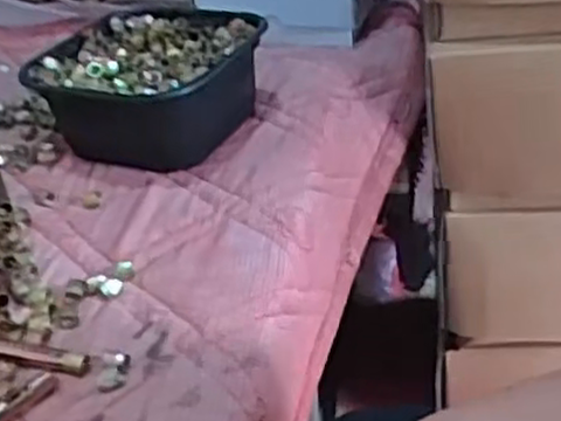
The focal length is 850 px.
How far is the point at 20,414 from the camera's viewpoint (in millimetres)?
475

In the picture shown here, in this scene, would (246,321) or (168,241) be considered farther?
(168,241)

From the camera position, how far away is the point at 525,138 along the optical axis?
2.455 ft

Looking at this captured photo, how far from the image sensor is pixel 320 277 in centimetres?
62.4

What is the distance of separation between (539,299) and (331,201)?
0.292m

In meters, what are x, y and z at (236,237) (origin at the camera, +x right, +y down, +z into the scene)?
(-0.029, 0.019, 0.590)

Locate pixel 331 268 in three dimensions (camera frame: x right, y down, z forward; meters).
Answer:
(0.039, 0.044, 0.646)

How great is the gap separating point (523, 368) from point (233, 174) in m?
0.430

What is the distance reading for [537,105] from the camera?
727 mm

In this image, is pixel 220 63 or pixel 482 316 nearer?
pixel 220 63

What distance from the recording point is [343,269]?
2.211 ft

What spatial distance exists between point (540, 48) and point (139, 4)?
0.531m

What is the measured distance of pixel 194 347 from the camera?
49.7cm

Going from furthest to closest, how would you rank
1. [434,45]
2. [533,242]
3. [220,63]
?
1. [533,242]
2. [434,45]
3. [220,63]

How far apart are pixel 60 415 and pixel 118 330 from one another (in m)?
0.066

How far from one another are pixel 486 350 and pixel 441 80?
0.316 meters

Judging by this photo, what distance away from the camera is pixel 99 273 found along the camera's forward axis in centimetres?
58.0

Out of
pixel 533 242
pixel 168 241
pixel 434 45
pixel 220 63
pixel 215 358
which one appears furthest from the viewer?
pixel 533 242

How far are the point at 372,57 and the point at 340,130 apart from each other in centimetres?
13.3

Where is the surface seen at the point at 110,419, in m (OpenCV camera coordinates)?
(-0.089, 0.109, 0.462)

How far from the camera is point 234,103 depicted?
2.329 feet

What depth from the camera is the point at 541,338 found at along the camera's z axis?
860mm

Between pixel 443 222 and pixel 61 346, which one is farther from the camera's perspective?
pixel 443 222
